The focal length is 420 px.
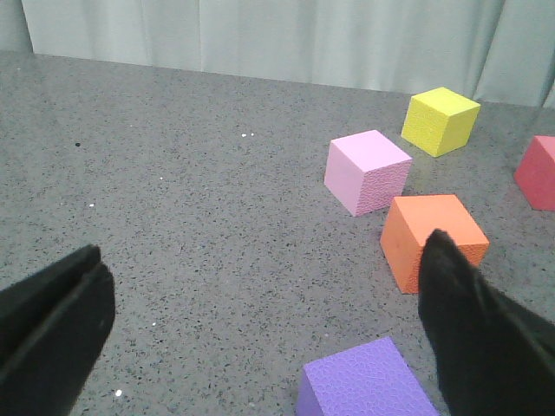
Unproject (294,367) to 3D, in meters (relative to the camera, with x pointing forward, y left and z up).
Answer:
(0.313, -0.012, -0.131)

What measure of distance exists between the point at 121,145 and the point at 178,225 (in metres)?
0.169

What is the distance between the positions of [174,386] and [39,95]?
1.633 ft

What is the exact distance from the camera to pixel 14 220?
1.363ft

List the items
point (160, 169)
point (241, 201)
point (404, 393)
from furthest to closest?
point (160, 169) → point (241, 201) → point (404, 393)

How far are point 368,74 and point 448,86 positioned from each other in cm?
12.9

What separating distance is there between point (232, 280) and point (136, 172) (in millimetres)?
194

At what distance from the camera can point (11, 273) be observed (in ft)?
1.200

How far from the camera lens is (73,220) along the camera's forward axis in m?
0.420

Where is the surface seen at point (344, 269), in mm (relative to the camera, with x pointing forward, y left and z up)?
(390, -61, -74)

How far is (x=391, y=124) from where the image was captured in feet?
2.007

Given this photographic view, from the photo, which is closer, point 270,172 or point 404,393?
point 404,393

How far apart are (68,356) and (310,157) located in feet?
1.538

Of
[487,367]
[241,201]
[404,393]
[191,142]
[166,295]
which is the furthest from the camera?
[191,142]

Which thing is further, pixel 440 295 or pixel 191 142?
pixel 191 142

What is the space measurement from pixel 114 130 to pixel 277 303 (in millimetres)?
338

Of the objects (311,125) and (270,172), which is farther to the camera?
(311,125)

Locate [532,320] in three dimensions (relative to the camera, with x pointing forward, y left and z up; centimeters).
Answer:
(7.2, -4.2, -2.2)

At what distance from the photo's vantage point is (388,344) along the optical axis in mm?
265

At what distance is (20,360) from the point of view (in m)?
0.064

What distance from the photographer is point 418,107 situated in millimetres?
544

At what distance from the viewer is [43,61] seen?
27.96 inches

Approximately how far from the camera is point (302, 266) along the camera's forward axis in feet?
1.278
